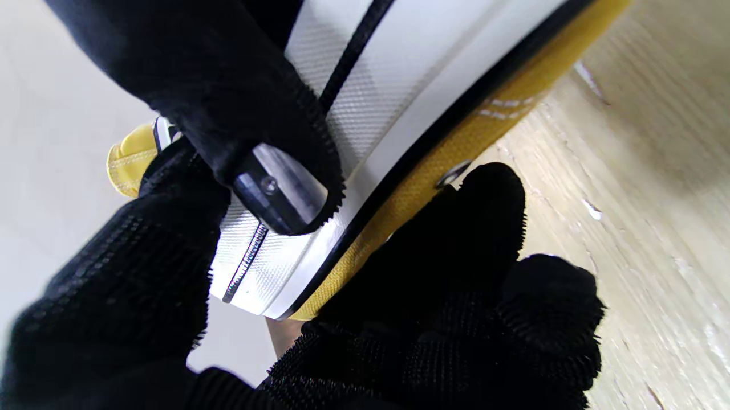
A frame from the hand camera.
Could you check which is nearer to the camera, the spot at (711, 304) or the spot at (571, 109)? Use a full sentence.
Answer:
In the depth comparison of the spot at (711, 304) and the spot at (571, 109), the closer one is the spot at (711, 304).
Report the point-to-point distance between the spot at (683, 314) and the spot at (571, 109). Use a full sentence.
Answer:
In the real scene, the spot at (683, 314) and the spot at (571, 109) are separated by 0.089 metres, point to point.
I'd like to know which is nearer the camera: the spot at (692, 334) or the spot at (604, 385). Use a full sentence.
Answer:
Comparing the spot at (692, 334) with the spot at (604, 385), the nearer to the camera is the spot at (692, 334).
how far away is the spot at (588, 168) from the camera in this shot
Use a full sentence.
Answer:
The spot at (588, 168) sits 0.131 metres from the camera.
